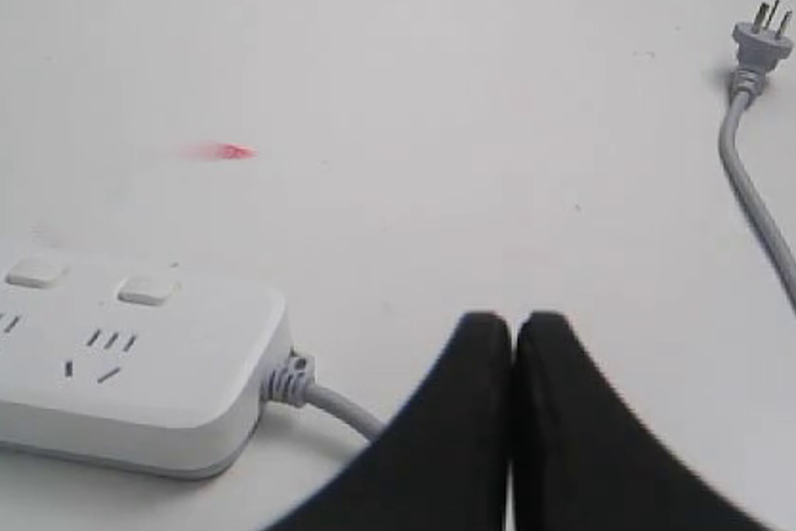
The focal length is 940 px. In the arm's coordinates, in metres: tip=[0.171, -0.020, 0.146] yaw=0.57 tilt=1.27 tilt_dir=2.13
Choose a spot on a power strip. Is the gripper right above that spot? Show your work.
Power strip: at (92, 358)
Where the gripper would land: below the picture
Offset right in the picture ≈ -0.123 m
Offset up in the picture ≈ 0.127 m
Picture right, in the arm's axes = (cos(yaw), sin(yaw)) = (cos(0.57), sin(0.57)) = (0.842, 0.540)
Picture up, in the arm's axes = (-sin(yaw), cos(yaw)) = (-0.540, 0.842)
Move = offset right * picture right + offset up * picture up = -0.123 * (0.842, 0.540) + 0.127 * (-0.540, 0.842) = (-0.172, 0.041) m
Goal = tip + move = (0.171, -0.020) + (-0.172, 0.041) = (-0.001, 0.021) m
Distance to move = sqrt((-0.172)^2 + 0.041^2) = 0.177 m
Lined up (within 0.02 m)? 0.177 >= 0.02, so no
